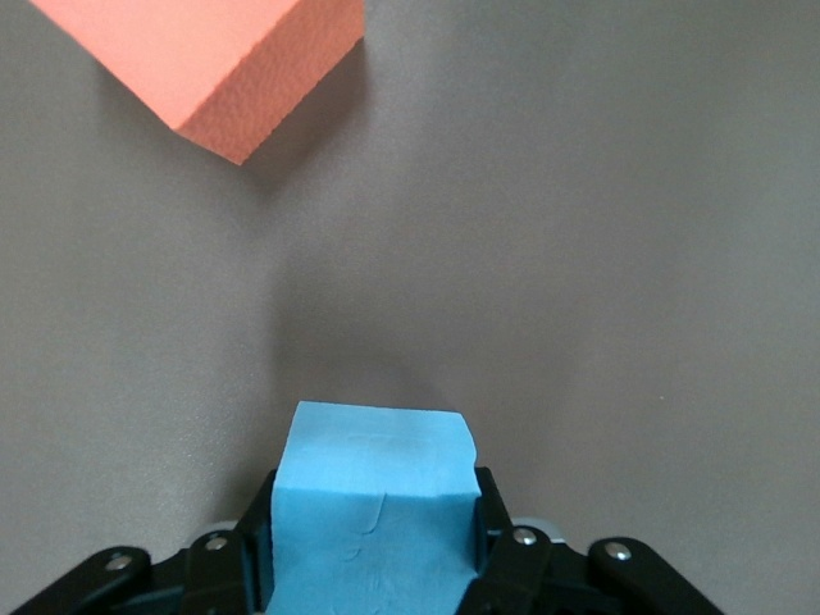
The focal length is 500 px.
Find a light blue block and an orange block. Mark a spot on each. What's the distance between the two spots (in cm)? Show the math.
Light blue block: pixel (377, 492), depth ≈ 12.9 cm
Orange block: pixel (221, 67), depth ≈ 10.3 cm
Offset across the image ≈ 10.3 cm
Depth offset = 12.9 - 10.3 = 2.6 cm
Distance = √(offset across the image² + depth offset²) = √(10.3² + 2.6²) = 10.6 cm
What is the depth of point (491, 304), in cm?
18.1
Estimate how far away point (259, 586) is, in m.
0.12
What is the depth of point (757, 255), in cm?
18.9
